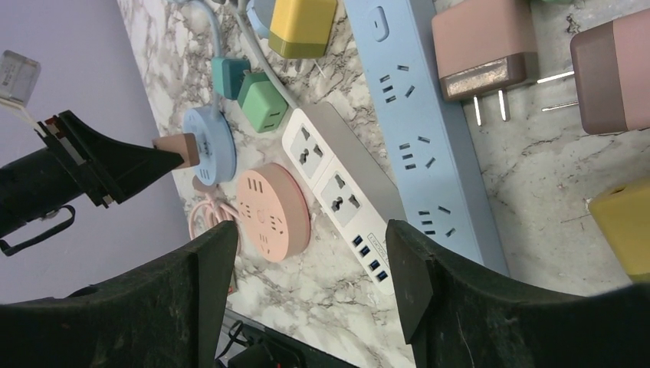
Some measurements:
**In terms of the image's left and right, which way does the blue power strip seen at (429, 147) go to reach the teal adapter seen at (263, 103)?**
Left

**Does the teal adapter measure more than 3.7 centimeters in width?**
Yes

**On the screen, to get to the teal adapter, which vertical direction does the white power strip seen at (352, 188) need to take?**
Up

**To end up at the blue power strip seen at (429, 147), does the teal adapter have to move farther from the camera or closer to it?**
Closer

